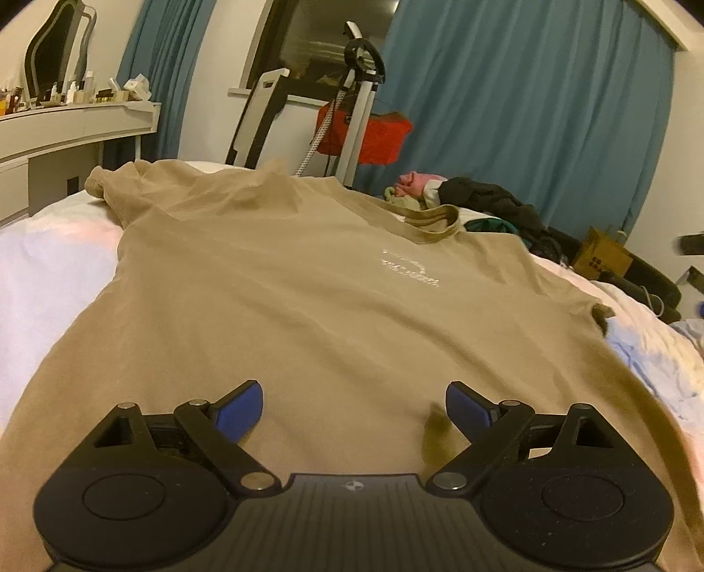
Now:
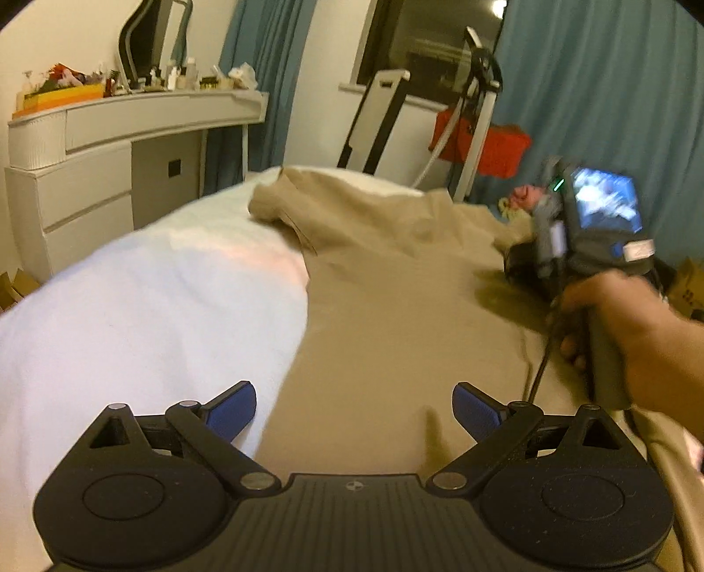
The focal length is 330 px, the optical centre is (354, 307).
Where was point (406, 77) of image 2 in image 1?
[285, 74]
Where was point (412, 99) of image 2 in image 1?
[295, 98]
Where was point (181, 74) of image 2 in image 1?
[80, 88]
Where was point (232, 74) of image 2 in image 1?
[127, 86]
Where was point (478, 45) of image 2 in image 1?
[357, 37]
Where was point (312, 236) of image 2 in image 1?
[132, 205]
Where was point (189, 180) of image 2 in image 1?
hidden
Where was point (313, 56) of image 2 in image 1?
[206, 63]
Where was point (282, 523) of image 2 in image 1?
on the gripper
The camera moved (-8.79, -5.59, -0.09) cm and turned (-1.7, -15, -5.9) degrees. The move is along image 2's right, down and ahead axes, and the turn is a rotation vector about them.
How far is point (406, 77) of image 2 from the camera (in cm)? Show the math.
Match in image 1: (285, 74)
Lens distortion: too large to triangulate
Depth by eye ≈ 87.2 cm
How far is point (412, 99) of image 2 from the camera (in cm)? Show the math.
Match in image 1: (295, 98)
Lens distortion: too large to triangulate
Depth by eye ≈ 134.5 cm
